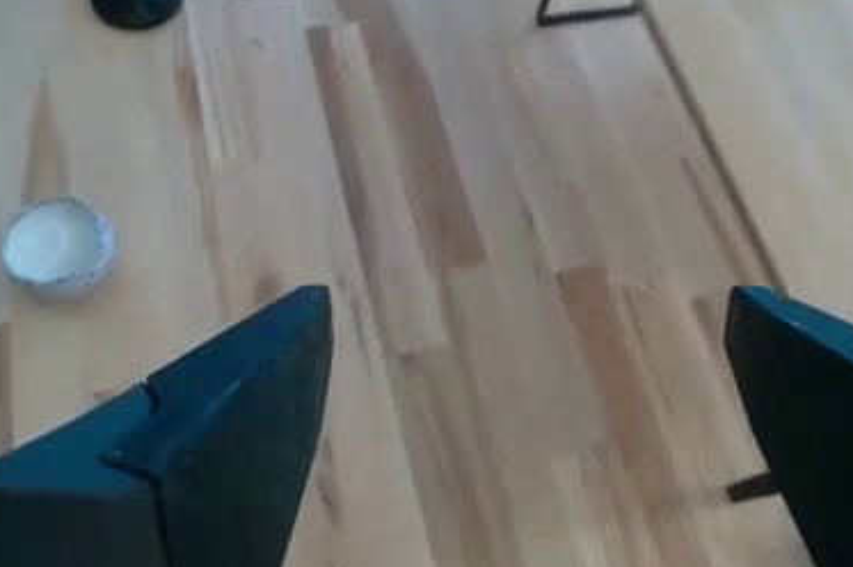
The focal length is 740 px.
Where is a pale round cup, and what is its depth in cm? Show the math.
Location: (60, 232)
Endpoints: (3, 248), (115, 248)
Apparent size = 115 − 3 = 112 px
True size ≈ 6.5 cm
Distance = focal length × true size / apparent size = 740 × 6.5 / 112 = 42.9 cm
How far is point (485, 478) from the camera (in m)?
0.461
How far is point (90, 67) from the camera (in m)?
0.556
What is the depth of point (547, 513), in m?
0.458
